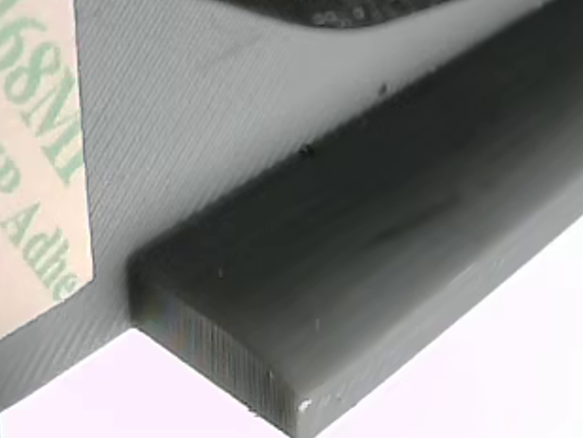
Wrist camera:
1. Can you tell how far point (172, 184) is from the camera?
5 inches
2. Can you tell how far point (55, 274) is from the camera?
4 inches
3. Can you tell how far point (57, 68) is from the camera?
4 inches
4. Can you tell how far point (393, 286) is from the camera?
5 inches
